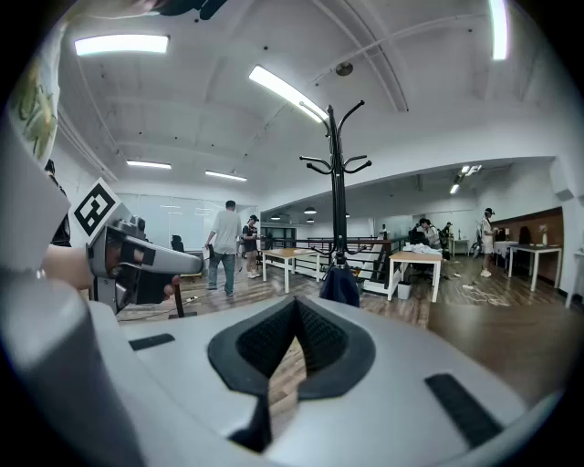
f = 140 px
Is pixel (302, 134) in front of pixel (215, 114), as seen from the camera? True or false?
false
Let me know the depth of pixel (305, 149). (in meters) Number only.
3.41
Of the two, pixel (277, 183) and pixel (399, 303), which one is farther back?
pixel (277, 183)
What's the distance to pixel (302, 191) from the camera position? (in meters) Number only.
3.66
